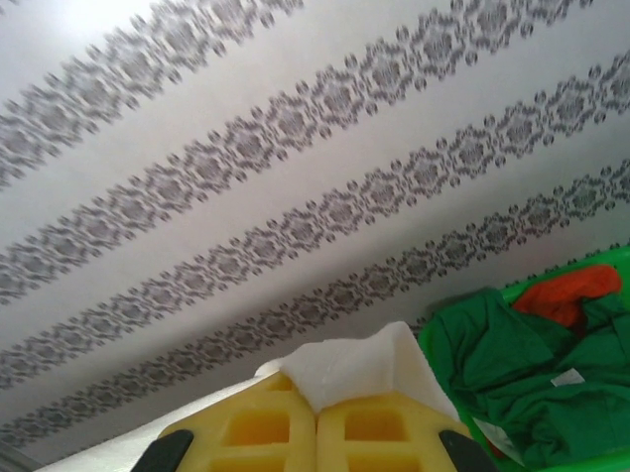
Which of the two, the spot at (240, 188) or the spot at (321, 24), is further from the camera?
the spot at (240, 188)
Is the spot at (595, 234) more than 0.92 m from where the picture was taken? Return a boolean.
false
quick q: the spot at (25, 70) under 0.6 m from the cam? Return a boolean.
true
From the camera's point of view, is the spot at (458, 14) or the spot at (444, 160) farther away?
the spot at (444, 160)
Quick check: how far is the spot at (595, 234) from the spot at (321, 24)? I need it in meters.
0.471 m
